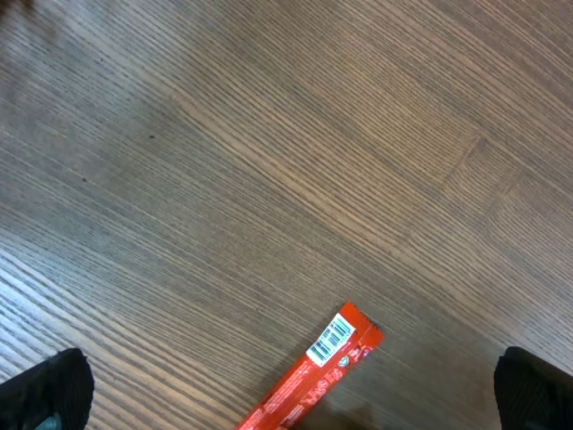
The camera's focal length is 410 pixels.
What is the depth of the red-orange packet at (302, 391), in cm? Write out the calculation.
Actual span ≈ 2.7 cm
Opposite edges: (284, 376), (315, 403)
Span in the image = √((315 - 284)² + (403 - 376)²) = 41 px
Distance = focal length · actual span / span in the image = 410 · 2.7 / 41 = 27.0 cm
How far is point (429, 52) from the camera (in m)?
0.244
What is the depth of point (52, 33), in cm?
22.1
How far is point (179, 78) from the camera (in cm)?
23.1
